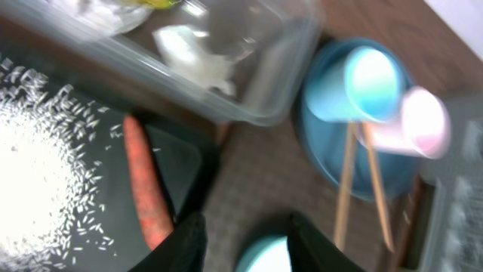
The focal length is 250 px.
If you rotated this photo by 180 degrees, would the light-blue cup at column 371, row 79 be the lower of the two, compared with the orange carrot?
Yes
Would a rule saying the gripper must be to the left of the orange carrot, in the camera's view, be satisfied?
No
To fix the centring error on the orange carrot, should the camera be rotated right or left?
Left
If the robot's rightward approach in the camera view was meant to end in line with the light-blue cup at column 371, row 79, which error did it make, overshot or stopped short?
Stopped short
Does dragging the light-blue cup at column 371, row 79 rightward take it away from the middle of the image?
Yes
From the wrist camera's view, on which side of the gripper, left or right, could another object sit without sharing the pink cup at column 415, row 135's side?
Left
